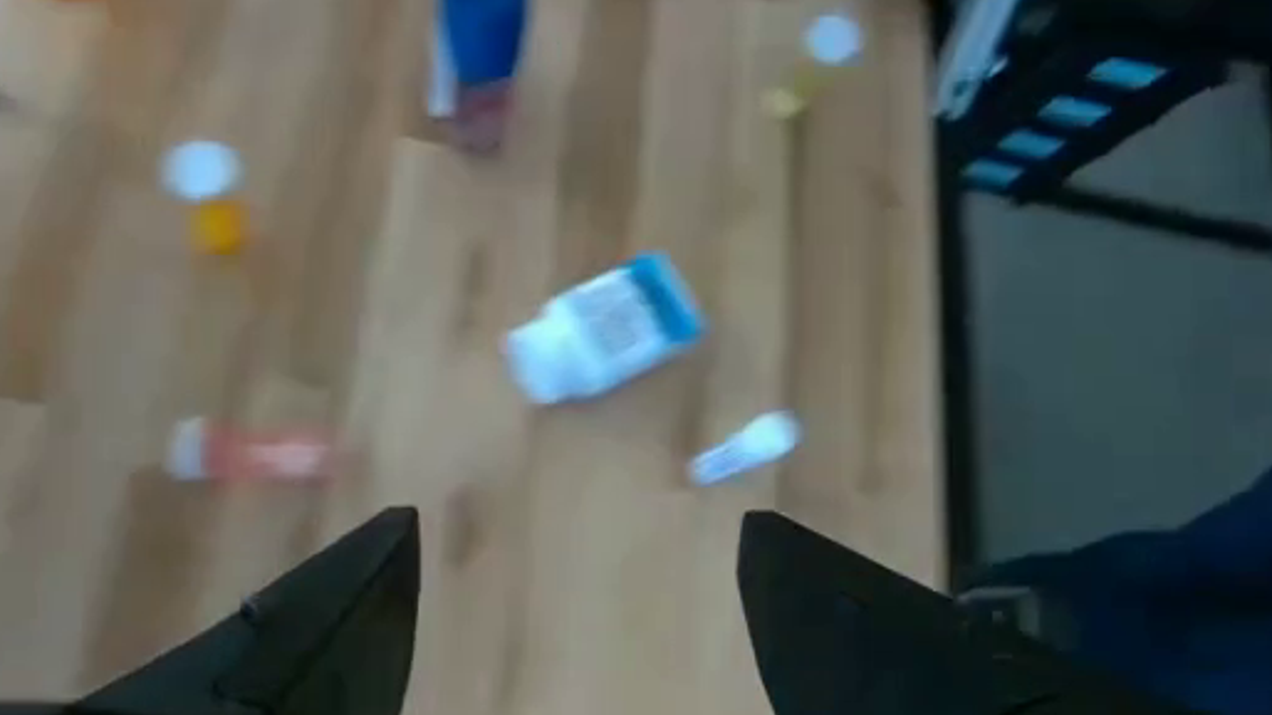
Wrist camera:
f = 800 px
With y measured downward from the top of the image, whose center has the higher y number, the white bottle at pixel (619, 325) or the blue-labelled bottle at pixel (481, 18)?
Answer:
the white bottle
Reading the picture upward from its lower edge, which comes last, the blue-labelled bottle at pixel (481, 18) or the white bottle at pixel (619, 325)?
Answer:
the blue-labelled bottle
